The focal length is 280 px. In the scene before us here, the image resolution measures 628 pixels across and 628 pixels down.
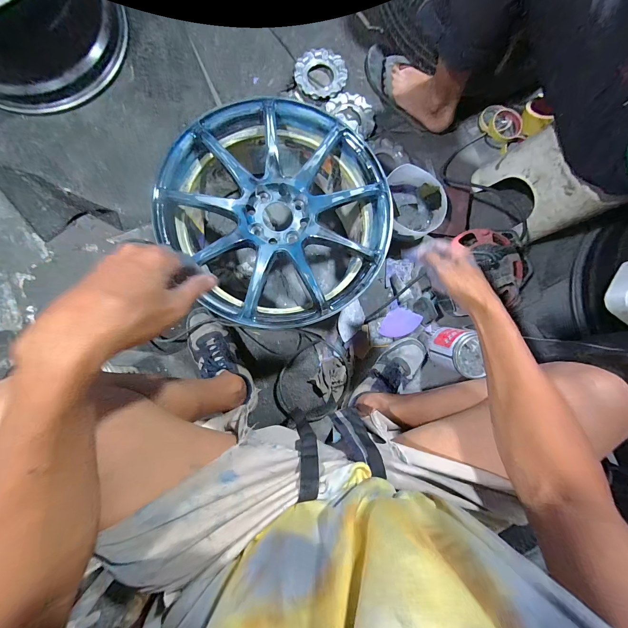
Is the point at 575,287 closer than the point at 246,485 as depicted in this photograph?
No

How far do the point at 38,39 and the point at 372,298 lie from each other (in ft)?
2.93

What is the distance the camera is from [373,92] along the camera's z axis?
74.5 cm

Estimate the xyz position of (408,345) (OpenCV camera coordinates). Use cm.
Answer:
(23.1, 7.7, 69.4)

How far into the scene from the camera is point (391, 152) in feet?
2.42

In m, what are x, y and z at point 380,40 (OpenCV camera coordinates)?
(0.172, -0.703, 0.732)

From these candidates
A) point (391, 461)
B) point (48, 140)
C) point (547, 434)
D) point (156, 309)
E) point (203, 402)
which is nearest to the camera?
point (156, 309)

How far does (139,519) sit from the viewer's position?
0.906ft

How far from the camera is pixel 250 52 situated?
72.3cm

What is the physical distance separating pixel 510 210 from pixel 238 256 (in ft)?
2.32

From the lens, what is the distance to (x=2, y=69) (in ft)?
1.95

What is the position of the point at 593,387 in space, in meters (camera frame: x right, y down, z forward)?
(0.351, 0.092, 0.358)

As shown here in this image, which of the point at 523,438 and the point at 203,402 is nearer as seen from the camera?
the point at 523,438

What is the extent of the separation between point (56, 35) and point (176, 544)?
0.95 m

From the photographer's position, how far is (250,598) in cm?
22.8

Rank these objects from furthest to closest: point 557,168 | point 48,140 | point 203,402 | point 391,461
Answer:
point 48,140 → point 557,168 → point 203,402 → point 391,461

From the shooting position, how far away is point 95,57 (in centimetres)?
66.3

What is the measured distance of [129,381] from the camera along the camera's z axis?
1.141 feet

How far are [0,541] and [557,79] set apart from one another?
2.813 feet

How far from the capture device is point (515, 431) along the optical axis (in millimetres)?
330

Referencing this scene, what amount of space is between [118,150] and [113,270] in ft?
2.23

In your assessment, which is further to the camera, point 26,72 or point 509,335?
point 26,72

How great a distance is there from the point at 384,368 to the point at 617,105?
0.58 metres
